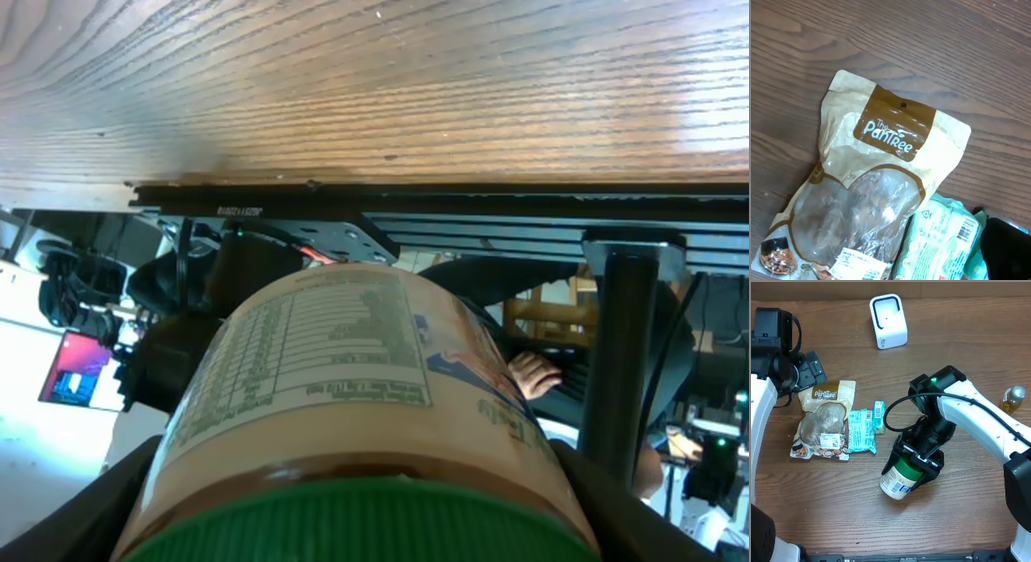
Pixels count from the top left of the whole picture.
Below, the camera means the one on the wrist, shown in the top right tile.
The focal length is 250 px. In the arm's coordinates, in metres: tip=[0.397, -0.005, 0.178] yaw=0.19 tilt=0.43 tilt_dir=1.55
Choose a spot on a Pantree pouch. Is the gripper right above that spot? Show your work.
Pantree pouch: pixel (877, 179)
Where the gripper would land: (839, 170)
Offset right in the image ≈ 0.037 m
Offset up in the image ≈ -0.010 m
Image right, in the arm's axes = (cos(yaw), sin(yaw)) = (cos(0.19), sin(0.19)) = (0.982, 0.189)
Image up, in the arm's axes = (-sin(yaw), cos(yaw)) = (-0.189, 0.982)
Move = offset right × image right + offset up × image up = 0.037 × (0.982, 0.189) + (-0.010) × (-0.189, 0.982) = (0.038, -0.003) m
New position = tip + move = (0.397, -0.005) + (0.038, -0.003) = (0.435, -0.008) m
Length of the move = √(0.038² + (-0.003)²) = 0.038 m
Lined up (within 0.02 m)? 0.038 ≥ 0.02, so no
